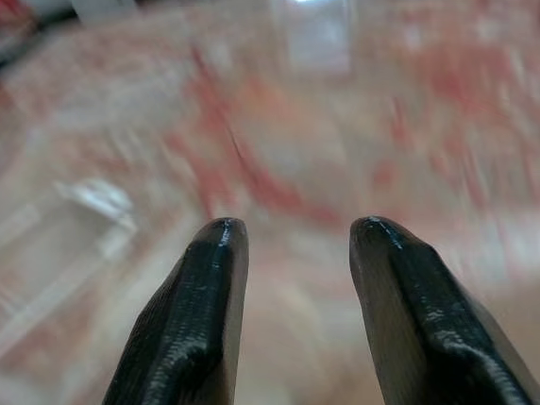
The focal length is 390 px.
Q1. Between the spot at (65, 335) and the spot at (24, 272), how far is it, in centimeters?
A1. approx. 7.9 cm

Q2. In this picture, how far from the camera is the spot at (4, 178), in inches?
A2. approx. 15.3 in

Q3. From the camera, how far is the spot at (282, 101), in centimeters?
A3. approx. 38.5 cm

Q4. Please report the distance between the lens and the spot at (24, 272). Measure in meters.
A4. approx. 0.281 m

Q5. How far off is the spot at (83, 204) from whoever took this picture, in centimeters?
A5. approx. 32.4 cm

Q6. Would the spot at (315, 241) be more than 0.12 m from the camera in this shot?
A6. yes

